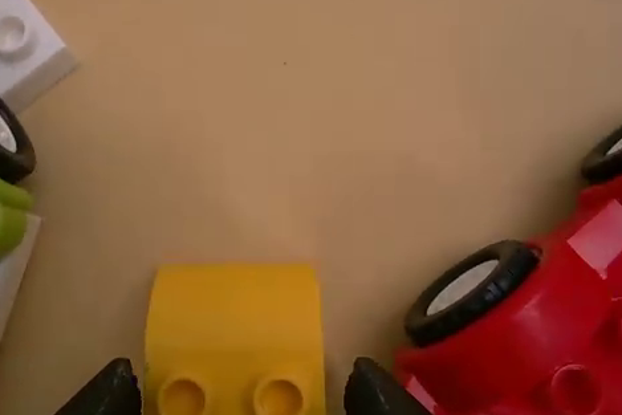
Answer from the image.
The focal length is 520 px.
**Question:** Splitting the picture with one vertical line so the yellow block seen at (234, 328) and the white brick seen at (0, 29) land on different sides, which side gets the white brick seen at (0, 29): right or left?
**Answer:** left

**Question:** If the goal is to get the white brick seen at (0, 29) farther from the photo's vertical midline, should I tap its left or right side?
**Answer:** right

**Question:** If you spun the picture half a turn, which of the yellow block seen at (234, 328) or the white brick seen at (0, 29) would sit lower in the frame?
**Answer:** the white brick

